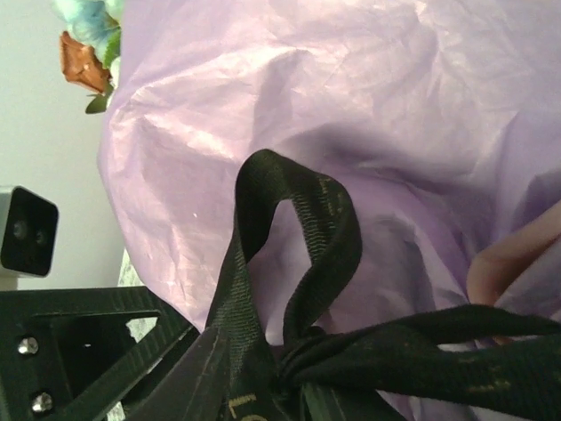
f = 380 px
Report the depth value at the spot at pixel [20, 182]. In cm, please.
49 cm
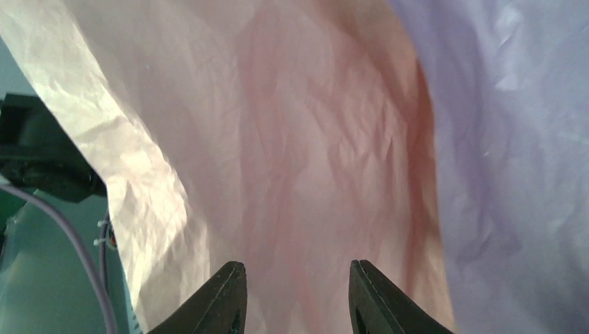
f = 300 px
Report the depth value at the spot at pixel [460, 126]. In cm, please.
15 cm
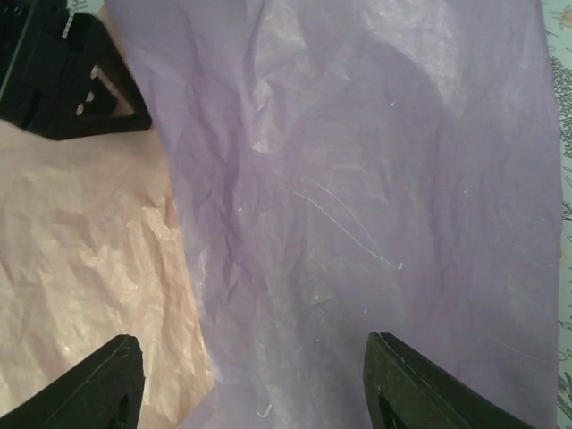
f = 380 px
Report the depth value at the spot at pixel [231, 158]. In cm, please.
25 cm
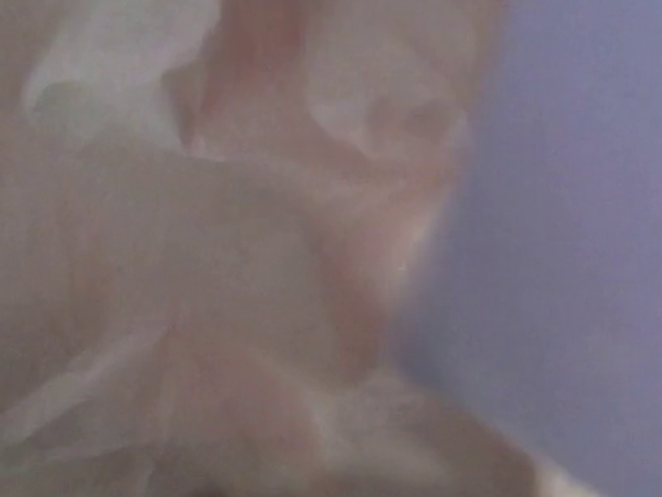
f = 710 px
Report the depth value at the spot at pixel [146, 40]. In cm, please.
10 cm
